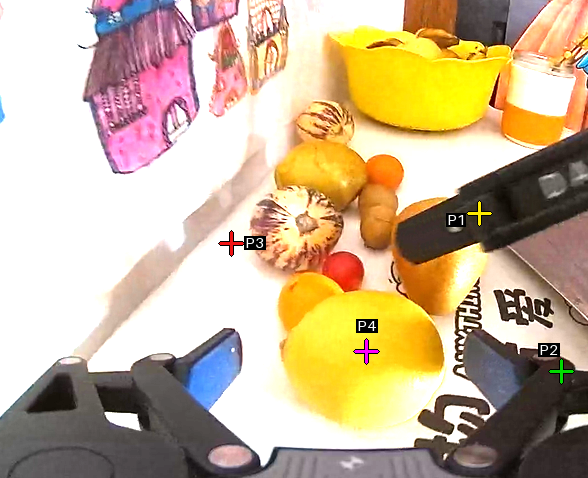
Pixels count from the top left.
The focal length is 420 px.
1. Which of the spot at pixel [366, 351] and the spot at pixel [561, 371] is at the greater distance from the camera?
My answer is the spot at pixel [366, 351].
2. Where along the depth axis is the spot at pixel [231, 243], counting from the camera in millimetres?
That's 267mm.
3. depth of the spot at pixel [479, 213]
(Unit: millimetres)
About 125mm from the camera.
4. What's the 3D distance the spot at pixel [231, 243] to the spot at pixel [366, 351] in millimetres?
Roughly 145mm in a straight line.
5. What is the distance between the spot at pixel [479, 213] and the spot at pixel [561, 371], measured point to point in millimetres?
About 61mm apart.
